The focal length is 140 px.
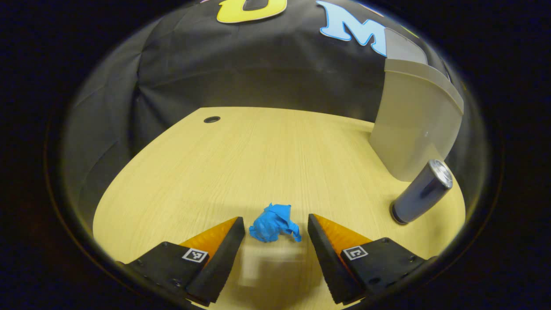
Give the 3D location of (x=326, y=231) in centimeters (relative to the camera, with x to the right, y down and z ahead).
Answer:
(4.7, 7.9, 10.5)

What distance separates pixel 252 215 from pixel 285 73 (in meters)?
0.518

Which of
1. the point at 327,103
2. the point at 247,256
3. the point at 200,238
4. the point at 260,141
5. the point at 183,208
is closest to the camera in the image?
the point at 200,238

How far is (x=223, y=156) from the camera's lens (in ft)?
0.920

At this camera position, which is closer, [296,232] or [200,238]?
[200,238]

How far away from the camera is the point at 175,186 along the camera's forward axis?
0.199m

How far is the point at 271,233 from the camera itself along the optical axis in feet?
0.417

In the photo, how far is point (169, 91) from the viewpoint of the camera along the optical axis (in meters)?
0.482

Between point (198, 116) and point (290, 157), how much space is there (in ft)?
1.366

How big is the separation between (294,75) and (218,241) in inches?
22.13

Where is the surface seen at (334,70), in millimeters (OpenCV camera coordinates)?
(219, -359, 403)

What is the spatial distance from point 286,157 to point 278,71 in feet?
1.280

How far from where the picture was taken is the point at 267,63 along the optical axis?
0.420 metres

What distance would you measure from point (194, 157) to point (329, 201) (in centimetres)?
28.4

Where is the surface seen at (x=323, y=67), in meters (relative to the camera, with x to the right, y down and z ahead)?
(0.178, -0.374, 0.407)

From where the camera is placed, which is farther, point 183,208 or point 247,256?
point 183,208

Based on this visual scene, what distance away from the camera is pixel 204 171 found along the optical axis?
0.240 m

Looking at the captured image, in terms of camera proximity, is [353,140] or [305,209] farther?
[353,140]

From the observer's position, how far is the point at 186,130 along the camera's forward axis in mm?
372

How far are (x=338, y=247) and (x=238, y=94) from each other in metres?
0.599

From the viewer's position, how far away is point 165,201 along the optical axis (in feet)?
0.557

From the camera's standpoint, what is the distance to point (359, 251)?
5.8cm

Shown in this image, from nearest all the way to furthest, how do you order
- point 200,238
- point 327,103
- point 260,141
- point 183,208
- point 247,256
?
1. point 200,238
2. point 247,256
3. point 183,208
4. point 260,141
5. point 327,103
